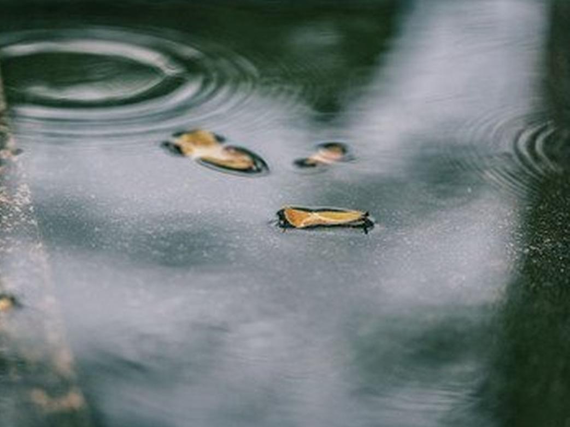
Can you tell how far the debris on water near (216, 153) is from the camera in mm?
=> around 788 mm
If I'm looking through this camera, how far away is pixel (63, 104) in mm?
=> around 830 mm
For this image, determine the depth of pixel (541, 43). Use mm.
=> around 947 mm
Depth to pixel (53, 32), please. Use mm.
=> around 930 mm
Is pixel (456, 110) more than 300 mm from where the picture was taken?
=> yep
